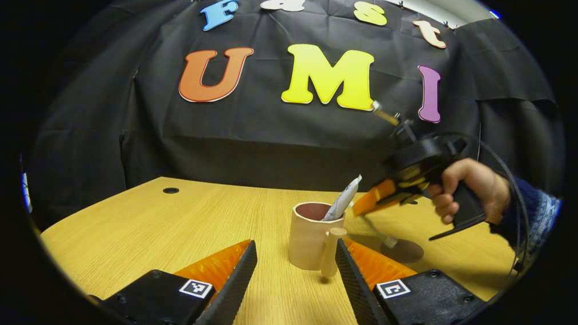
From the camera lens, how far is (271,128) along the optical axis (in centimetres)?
60.0

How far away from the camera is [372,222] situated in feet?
1.28

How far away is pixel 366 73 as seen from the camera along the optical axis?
57.0 cm

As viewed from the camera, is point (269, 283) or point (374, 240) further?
point (374, 240)

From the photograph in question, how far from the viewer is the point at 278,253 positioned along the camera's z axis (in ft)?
0.84

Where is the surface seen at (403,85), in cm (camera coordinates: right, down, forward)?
(44.2, -34.9, 55.9)

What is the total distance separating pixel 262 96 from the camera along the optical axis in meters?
0.59

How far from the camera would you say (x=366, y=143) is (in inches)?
24.05

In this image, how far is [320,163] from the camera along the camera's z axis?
2.046 feet

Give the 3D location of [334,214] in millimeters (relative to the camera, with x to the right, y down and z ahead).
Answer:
(56, 73, 213)

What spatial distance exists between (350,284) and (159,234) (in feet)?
1.01

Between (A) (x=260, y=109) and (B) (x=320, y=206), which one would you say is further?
(A) (x=260, y=109)

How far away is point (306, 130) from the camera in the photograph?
600 mm

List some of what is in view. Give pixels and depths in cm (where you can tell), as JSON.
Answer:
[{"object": "toothbrush", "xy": [378, 231], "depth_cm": 33.9}, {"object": "wooden counter", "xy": [165, 226], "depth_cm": 26.8}, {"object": "cup", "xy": [308, 235], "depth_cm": 20.8}, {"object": "toothpaste", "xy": [343, 203], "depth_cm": 21.0}, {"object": "blue patterned sleeve", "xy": [537, 209]}, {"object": "round brown coaster", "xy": [405, 250], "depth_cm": 25.2}]

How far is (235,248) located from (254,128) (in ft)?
1.72

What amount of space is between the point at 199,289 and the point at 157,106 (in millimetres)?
747

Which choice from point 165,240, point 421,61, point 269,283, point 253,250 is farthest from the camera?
point 421,61

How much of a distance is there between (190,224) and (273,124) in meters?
0.43
